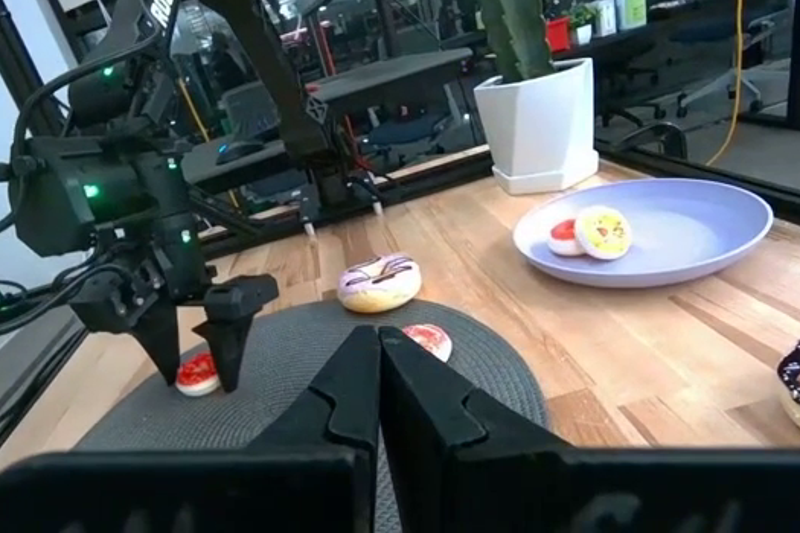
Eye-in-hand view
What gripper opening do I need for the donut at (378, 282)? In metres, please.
Roughly 0.079 m.
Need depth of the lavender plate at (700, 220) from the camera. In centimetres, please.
Roughly 43.8 cm.
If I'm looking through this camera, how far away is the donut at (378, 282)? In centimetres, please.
Roughly 46.7 cm.
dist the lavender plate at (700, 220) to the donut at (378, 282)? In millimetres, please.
Roughly 291 mm.
